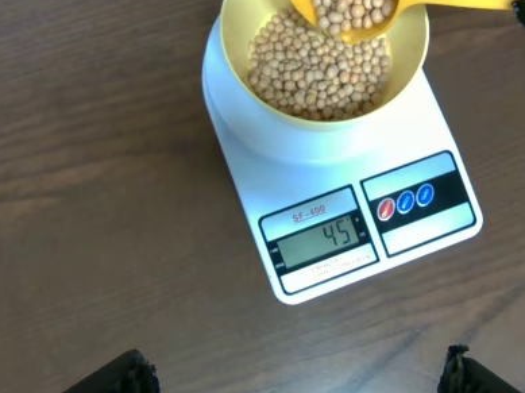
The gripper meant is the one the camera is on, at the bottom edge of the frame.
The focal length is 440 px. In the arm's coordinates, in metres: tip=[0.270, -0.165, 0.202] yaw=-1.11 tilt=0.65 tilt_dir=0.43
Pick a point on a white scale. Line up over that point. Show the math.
White scale: pixel (356, 193)
Spot straight below the gripper: (292, 336)
Gap right in the image ≈ 0.042 m
Gap up in the image ≈ 0.095 m
Image right, in the arm's axes = (cos(yaw), sin(yaw)) = (cos(-1.11), sin(-1.11)) = (0.445, -0.896)
Image up, in the arm's axes = (-sin(yaw), cos(yaw)) = (0.896, 0.445)
Move = gap right × image right + gap up × image up = 0.042 × (0.445, -0.896) + 0.095 × (0.896, 0.445) = (0.104, 0.005) m
Target = tip + move = (0.270, -0.165) + (0.104, 0.005) = (0.374, -0.160) m
Length of the move = √(0.104² + 0.005²) = 0.104 m
Lined up before moving (within 0.02 m)? 0.104 ≥ 0.02, so no
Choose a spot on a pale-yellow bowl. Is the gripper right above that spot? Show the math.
Pale-yellow bowl: pixel (246, 12)
Spot straight below the gripper: (292, 336)
Gap right in the image ≈ -0.031 m
Gap up in the image ≈ 0.193 m
Image right, in the arm's axes = (cos(yaw), sin(yaw)) = (cos(-1.11), sin(-1.11)) = (0.445, -0.896)
Image up, in the arm's axes = (-sin(yaw), cos(yaw)) = (0.896, 0.445)
Move = gap right × image right + gap up × image up = -0.031 × (0.445, -0.896) + 0.193 × (0.896, 0.445) = (0.159, 0.114) m
Target = tip + move = (0.270, -0.165) + (0.159, 0.114) = (0.429, -0.051) m
Length of the move = √(0.159² + 0.114²) = 0.196 m
Lined up (within 0.02 m)? 0.196 ≥ 0.02, so no
